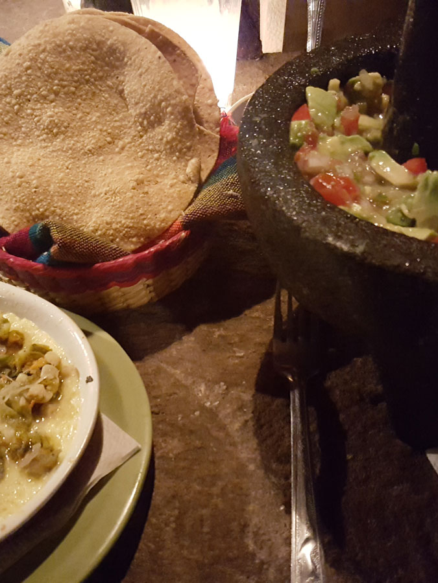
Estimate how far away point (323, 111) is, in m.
0.333
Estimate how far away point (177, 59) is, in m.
0.498
